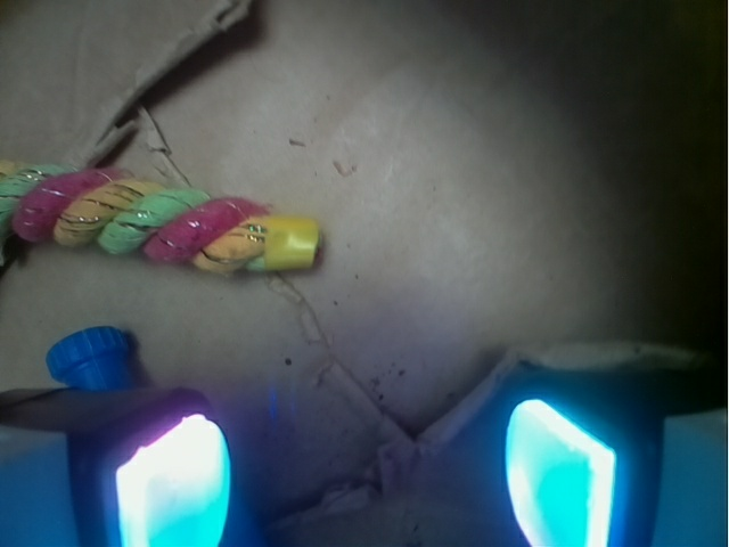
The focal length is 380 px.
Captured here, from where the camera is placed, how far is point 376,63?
0.259 feet

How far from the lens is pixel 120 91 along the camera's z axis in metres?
0.088

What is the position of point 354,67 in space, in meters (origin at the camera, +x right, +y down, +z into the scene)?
(0.002, -0.046, 0.080)

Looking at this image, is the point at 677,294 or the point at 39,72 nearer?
the point at 677,294

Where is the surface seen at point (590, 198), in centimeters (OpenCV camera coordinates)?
(4.8, -1.6, 7.2)

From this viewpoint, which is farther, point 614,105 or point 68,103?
point 68,103

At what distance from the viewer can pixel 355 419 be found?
0.083 m

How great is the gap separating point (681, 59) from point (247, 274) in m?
0.102

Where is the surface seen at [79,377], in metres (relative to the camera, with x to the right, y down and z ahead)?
(-0.061, 0.023, 0.082)

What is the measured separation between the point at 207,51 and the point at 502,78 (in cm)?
6.7

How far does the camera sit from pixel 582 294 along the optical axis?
7.3cm

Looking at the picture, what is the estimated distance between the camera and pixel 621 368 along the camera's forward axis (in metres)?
0.071

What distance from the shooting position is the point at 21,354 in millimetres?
97

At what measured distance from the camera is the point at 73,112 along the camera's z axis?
0.090 meters

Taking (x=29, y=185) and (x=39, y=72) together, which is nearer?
(x=29, y=185)

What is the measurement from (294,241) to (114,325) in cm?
5.6

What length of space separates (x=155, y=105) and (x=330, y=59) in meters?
0.044

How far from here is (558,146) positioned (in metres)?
0.073

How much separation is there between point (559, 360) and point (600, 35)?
66mm

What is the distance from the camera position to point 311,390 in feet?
0.276

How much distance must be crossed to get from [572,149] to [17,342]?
0.477 ft
